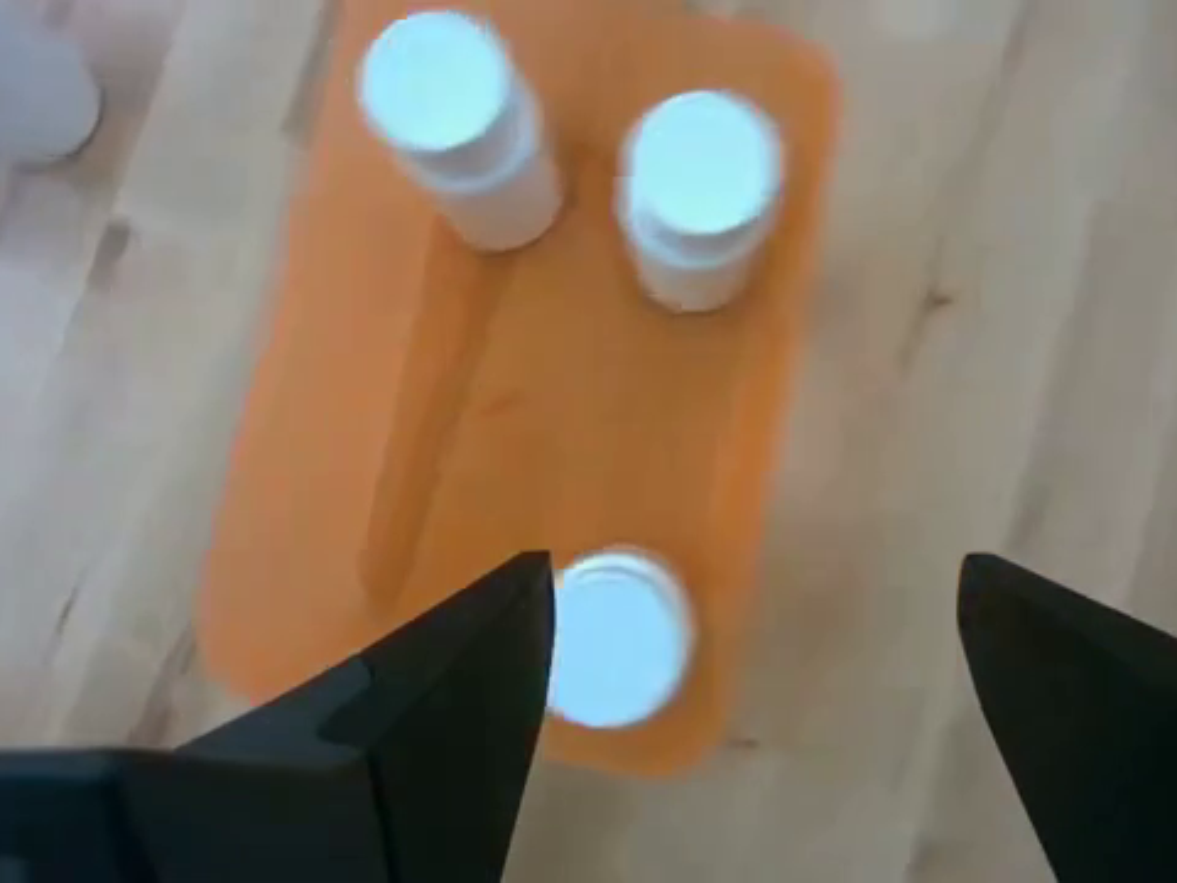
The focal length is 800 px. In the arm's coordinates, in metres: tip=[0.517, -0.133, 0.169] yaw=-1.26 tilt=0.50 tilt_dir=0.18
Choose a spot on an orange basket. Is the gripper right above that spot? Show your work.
Orange basket: pixel (511, 391)
Spot straight below the gripper: (689, 578)
Offset right in the picture ≈ -0.059 m
Offset up in the picture ≈ 0.060 m
Picture right, in the arm's axes = (cos(yaw), sin(yaw)) = (cos(-1.26), sin(-1.26)) = (0.306, -0.952)
Picture up, in the arm's axes = (-sin(yaw), cos(yaw)) = (0.952, 0.306)
Move = offset right * picture right + offset up * picture up = -0.059 * (0.306, -0.952) + 0.060 * (0.952, 0.306) = (0.039, 0.075) m
Goal = tip + move = (0.517, -0.133) + (0.039, 0.075) = (0.556, -0.058) m
Distance to move = sqrt(0.039^2 + 0.075^2) = 0.085 m
Lined up (within 0.02 m)? 0.085 >= 0.02, so no
